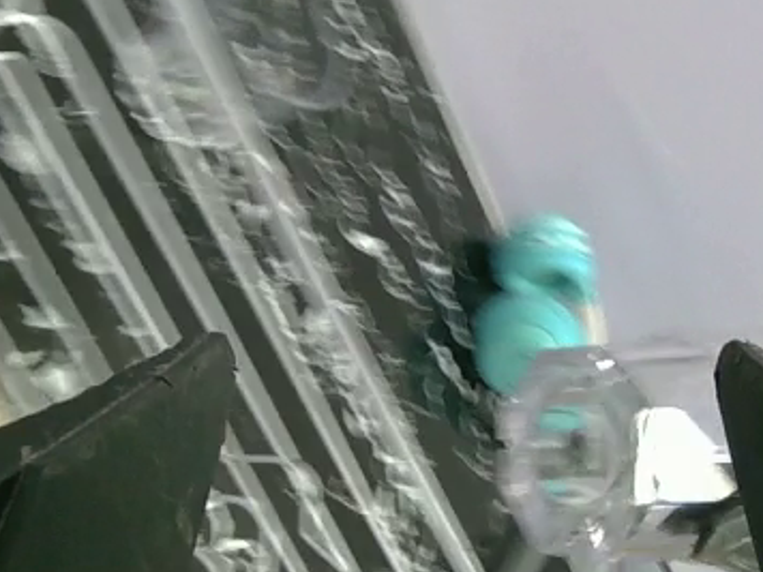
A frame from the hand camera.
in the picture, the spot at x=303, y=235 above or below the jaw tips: above
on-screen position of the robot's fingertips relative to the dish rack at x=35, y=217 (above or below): below
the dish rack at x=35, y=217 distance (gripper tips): 12.1 inches
